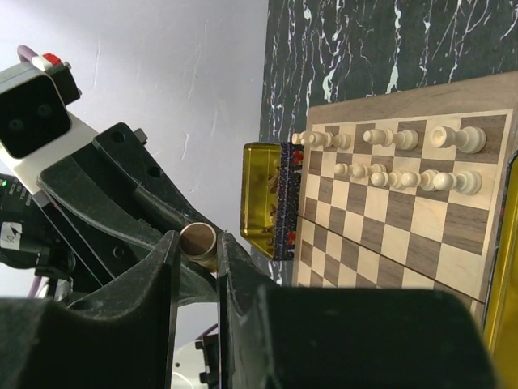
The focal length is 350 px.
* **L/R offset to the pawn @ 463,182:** right by 17 cm
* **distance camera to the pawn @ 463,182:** 23 cm
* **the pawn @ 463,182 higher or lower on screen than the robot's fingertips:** higher
